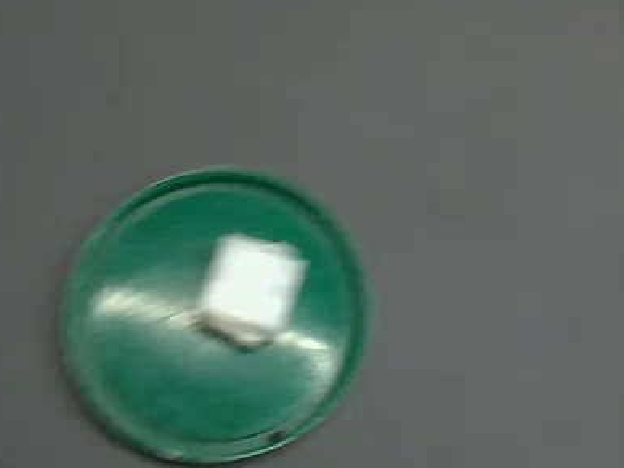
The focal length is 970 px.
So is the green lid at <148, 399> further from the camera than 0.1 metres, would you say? Yep.
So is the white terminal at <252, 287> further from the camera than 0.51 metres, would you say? Nope.
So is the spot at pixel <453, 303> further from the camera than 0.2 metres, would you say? Yep.
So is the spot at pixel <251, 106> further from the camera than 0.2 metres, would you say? Yep.
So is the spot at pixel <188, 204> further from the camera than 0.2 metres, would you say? Yep.
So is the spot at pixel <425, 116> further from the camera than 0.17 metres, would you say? Yep.
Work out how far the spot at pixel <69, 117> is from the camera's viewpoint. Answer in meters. About 0.311 metres.
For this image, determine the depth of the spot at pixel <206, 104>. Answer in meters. About 0.322 metres.
